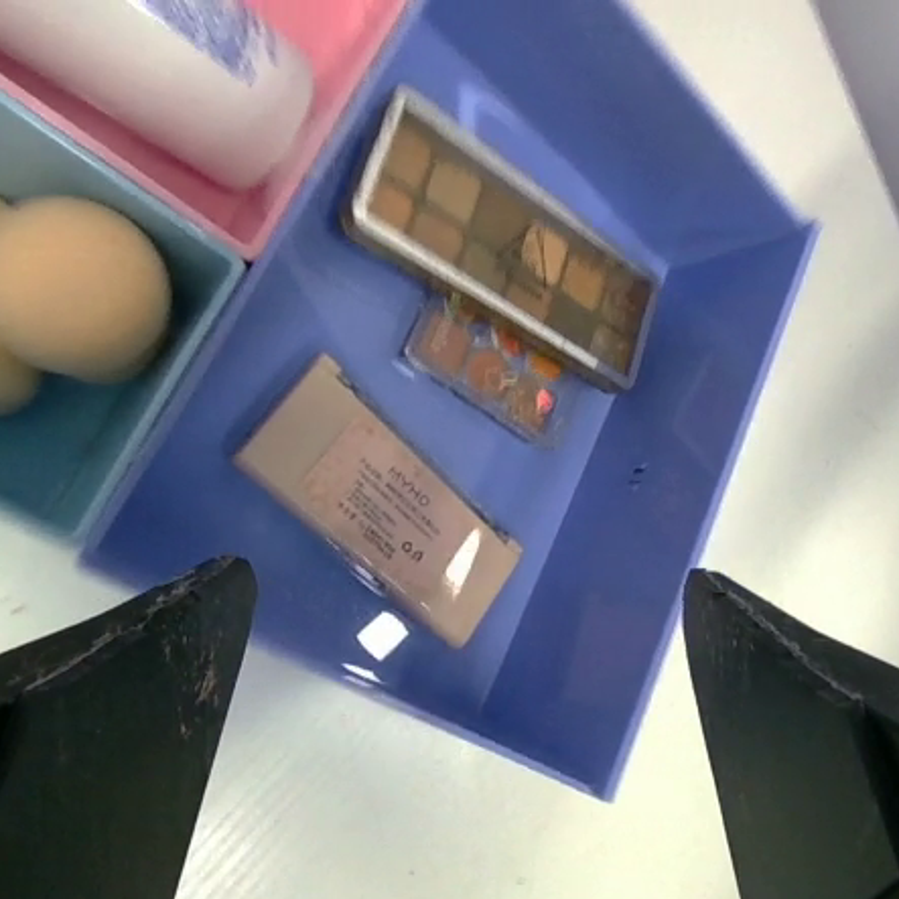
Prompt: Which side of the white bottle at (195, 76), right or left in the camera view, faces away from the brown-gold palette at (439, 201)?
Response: left

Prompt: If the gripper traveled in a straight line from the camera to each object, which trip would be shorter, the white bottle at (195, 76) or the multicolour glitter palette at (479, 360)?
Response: the white bottle

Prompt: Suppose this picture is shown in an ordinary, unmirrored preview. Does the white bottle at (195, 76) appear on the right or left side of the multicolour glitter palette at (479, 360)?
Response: left

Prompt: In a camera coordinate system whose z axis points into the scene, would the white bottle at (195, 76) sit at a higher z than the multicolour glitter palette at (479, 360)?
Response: no

